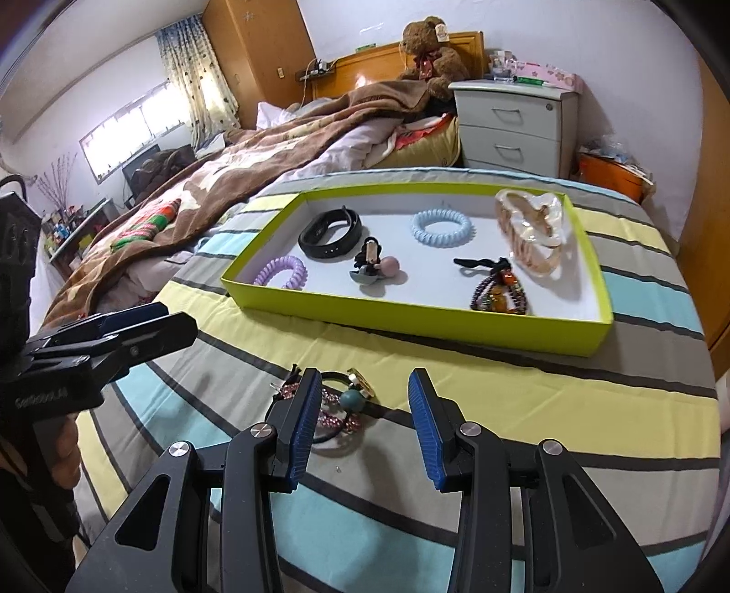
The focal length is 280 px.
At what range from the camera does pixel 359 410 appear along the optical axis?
0.141 m

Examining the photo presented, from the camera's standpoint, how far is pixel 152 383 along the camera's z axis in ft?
0.649

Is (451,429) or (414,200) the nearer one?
(451,429)

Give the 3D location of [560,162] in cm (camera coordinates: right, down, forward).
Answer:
(63.7, -46.4, 65.3)

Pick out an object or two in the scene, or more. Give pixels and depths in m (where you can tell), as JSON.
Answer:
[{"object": "blue coil tie", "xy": [440, 227]}, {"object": "purple coil tie", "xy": [283, 271]}, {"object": "black wristband", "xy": [330, 237]}, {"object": "bead bracelet", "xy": [499, 294]}, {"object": "black hair clip", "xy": [374, 267], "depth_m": 0.202}, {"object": "teal bead", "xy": [352, 400], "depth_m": 0.139}]

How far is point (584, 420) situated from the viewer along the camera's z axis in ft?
0.347

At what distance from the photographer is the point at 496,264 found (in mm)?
178

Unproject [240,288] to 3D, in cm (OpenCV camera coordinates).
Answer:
(-9.5, -1.4, 20.3)

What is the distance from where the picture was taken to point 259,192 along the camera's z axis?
0.611 m

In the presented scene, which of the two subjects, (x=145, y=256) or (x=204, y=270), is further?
(x=145, y=256)

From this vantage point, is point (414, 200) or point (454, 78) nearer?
point (414, 200)

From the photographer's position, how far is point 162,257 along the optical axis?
20.01 inches

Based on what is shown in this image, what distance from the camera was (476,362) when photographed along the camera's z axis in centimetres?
15.0

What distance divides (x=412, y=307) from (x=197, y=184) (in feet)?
3.885

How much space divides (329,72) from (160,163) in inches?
61.91

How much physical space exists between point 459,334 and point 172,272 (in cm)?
59.2

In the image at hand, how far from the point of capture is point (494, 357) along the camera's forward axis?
148mm

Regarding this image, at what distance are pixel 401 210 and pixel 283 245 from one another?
12.6 cm
